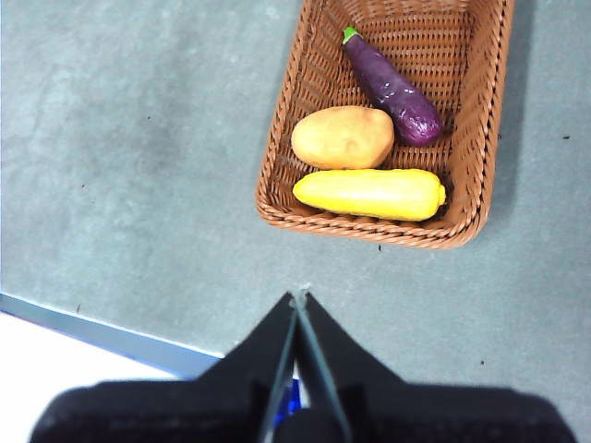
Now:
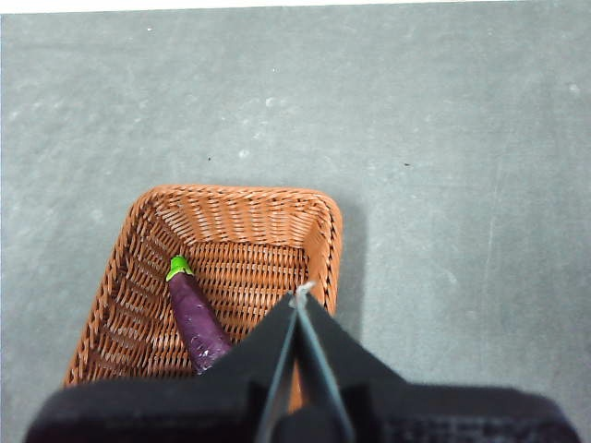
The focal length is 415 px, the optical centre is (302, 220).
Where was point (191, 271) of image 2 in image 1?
[362, 37]
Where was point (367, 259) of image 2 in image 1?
[536, 17]
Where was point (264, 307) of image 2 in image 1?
[431, 63]
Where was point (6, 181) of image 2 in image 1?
out of view
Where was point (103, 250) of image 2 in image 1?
[281, 37]
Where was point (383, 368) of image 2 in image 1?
on the gripper
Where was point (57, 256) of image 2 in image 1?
[244, 45]
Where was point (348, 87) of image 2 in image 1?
out of view
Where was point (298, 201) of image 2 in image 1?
out of view
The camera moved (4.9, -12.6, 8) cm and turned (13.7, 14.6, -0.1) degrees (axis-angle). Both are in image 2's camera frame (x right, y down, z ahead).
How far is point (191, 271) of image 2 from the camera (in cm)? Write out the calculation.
Same point in image 1: (362, 37)
Lens distortion: small
Without the rotation = (362, 37) rotated by (-13.7, -14.6, 0.1) degrees = (255, 147)
Disparity in y = 147 - 271 = -124 px
Pixels from centre = 147 - 220 = -73 px
Depth = (focal length × move down - pixels from centre × move ahead) / disparity = (415 × (-12.6) - (-73) × 8) / (-124) = (-5229 - (-584)) / (-124) = -4645 / (-124) = 37.5 cm
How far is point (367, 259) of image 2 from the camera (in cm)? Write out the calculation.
Same point in image 1: (536, 17)
Lens distortion: small
Without the rotation = (536, 17) rotated by (-13.7, -14.6, 0.1) degrees = (400, 142)
Disparity in y = 142 - 259 = -117 px
Pixels from centre = 142 - 220 = -78 px
Depth = (focal length × move down - pixels from centre × move ahead) / disparity = (415 × (-12.6) - (-78) × 8) / (-117) = (-5229 - (-624)) / (-117) = -4605 / (-117) = 39.4 cm
